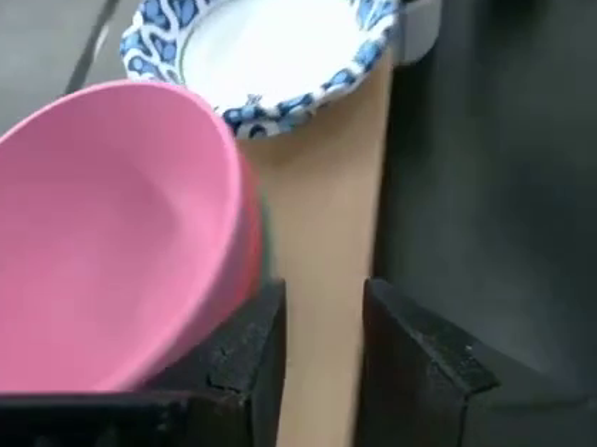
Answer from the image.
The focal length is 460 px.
Question: Along the viewing direction, how far away is pixel (16,66)? Answer in centimeters. Roughly is fine. Spell it out.
Answer: One hundred ninety-nine centimetres.

Question: Give me the depth of pixel (519,138). Answer in centimeters. Roughly is fine. Spell it out.
Answer: Forty-four centimetres.

Question: Between pixel (455,121) and pixel (446,269), what's closest to the camera?
Answer: Pixel (446,269).

